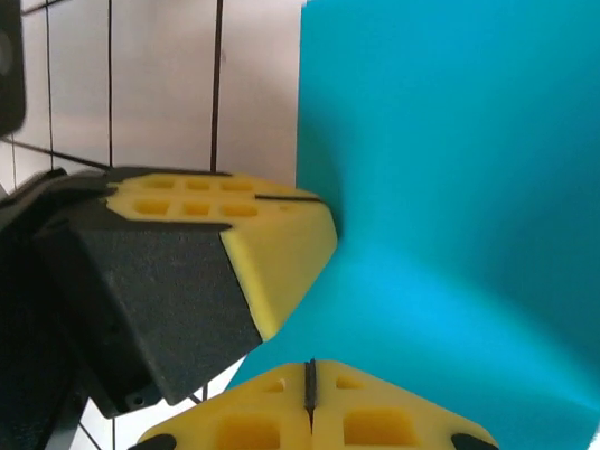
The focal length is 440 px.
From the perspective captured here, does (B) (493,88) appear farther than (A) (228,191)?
No

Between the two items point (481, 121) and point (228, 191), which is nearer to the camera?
point (481, 121)

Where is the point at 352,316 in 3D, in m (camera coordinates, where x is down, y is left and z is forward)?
(0.029, -0.017, 0.141)

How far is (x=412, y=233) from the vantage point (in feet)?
0.40

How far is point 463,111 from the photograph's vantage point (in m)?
0.11

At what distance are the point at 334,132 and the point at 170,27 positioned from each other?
108 millimetres

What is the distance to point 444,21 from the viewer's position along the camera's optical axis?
110 millimetres

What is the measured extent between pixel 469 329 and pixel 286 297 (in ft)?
0.16

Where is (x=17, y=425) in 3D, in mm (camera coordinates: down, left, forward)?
(44, 61, 95)

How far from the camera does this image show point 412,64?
11.8 cm

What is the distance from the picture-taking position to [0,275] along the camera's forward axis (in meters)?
0.10

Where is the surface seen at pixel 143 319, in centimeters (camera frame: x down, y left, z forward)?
(2.4, 4.0, 11.3)

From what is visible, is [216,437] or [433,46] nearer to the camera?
[216,437]

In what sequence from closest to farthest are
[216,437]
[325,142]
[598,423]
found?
[216,437]
[598,423]
[325,142]

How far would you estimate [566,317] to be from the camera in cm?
9.8

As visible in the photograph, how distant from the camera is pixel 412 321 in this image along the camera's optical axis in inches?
4.94

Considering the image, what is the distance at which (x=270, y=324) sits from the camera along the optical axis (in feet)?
0.39

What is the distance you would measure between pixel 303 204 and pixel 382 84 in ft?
0.13

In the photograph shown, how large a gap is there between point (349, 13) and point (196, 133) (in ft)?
0.29

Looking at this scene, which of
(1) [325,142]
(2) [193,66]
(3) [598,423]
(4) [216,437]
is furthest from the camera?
(2) [193,66]

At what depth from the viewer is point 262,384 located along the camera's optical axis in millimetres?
79

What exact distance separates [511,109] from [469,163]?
0.02 meters

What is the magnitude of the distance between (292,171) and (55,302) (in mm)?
82
